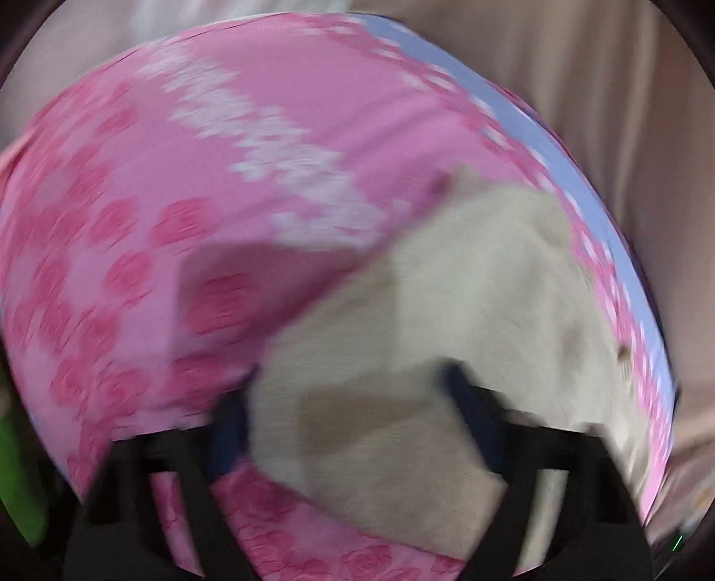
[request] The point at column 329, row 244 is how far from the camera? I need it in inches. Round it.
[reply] approximately 6in
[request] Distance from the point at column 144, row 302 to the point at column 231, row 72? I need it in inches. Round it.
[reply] approximately 9in
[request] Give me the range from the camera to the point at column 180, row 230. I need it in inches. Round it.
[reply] approximately 5in
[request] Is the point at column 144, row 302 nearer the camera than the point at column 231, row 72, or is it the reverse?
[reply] the point at column 144, row 302
